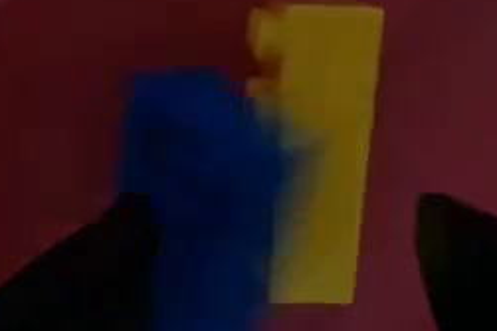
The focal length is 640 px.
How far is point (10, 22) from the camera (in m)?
0.153
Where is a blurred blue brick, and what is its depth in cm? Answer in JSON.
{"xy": [200, 244], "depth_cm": 10.6}
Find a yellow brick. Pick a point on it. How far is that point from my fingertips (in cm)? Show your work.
Where the fingertips would meet: at (293, 222), depth: about 11.0 cm
Yellow brick: at (319, 145), depth: about 13.0 cm
Ahead = object depth - fingertip depth = 13.0 - 11.0 = 2.0 cm
Right of the fingertips: about 0.7 cm
Down from the fingertips: about -1.2 cm
Distance = sqrt(ahead^2 + right^2 + down^2) = sqrt(2.0^2 + 0.7^2 + (-1.2)^2) = 2.4 cm
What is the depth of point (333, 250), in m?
0.137
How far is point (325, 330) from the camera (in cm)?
18.3
